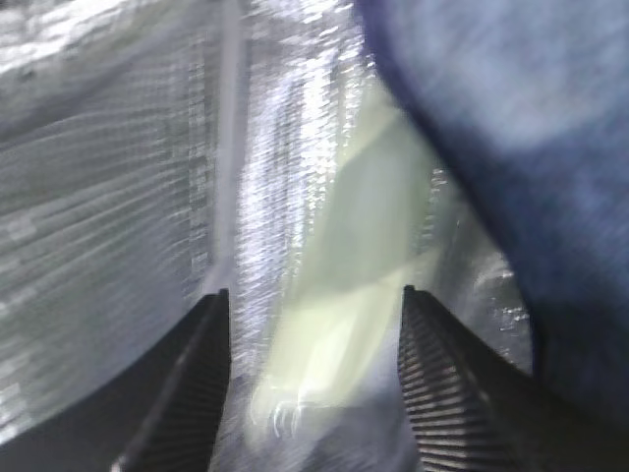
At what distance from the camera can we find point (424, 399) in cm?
9.8

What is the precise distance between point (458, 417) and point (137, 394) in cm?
5.1

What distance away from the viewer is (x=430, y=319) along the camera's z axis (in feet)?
0.32

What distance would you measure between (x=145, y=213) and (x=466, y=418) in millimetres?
203

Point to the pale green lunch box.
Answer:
(365, 226)

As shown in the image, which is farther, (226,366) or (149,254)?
(149,254)

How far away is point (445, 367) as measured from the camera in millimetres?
85

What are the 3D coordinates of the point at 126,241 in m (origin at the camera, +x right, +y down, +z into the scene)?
(-0.095, 0.011, 0.241)

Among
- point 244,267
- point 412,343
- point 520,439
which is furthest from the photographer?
point 244,267

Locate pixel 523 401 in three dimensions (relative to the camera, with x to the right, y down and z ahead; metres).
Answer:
(0.030, 0.027, 0.072)

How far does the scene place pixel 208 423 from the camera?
99 mm

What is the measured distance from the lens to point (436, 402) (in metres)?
0.09

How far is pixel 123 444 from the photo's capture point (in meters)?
0.06

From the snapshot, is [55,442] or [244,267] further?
[244,267]

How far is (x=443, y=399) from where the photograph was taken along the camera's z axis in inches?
3.38

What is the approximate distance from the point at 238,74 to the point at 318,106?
5.1 cm

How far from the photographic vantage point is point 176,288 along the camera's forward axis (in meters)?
0.24
